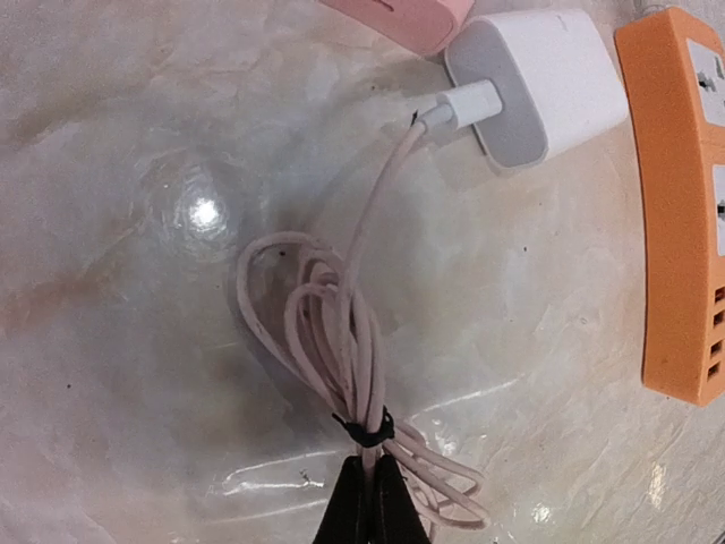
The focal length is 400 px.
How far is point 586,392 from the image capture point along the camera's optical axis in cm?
13.4

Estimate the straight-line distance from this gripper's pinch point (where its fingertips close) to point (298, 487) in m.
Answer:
0.033

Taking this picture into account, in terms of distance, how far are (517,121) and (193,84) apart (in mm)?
88

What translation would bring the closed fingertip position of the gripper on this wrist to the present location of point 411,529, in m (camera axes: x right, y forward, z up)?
(0.007, -0.032, 0.004)

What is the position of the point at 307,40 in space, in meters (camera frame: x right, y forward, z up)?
(-0.016, 0.100, 0.066)

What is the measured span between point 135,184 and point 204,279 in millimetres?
33

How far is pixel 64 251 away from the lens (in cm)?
9.1

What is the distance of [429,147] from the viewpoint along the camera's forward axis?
11.1 cm

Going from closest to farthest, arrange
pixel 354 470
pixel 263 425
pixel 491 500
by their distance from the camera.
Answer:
1. pixel 354 470
2. pixel 263 425
3. pixel 491 500

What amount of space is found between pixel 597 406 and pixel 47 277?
0.650 ft

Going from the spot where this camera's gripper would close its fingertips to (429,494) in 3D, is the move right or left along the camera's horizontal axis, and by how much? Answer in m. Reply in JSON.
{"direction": "right", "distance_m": 0.021}

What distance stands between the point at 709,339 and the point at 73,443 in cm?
22.3

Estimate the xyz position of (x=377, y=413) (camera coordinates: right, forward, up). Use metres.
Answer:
(0.003, 0.092, -0.034)

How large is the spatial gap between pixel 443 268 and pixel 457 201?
2.0 centimetres

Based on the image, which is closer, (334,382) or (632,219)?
(334,382)

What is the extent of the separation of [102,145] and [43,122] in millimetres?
24

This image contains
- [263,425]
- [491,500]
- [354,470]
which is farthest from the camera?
[491,500]

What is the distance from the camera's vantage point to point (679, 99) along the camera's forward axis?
4.05 inches

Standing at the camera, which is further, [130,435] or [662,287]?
[662,287]

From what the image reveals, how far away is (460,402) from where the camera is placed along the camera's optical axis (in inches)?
4.77

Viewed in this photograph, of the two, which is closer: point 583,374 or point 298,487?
point 298,487

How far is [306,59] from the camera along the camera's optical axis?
10.0cm

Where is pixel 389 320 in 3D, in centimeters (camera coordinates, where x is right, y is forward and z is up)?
(0.7, 11.3, -1.3)

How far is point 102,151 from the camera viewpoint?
0.091 m

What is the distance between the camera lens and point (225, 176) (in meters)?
0.099

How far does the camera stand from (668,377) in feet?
0.413

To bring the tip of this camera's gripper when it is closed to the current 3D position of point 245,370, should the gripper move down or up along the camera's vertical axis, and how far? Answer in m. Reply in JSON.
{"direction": "up", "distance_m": 0.024}
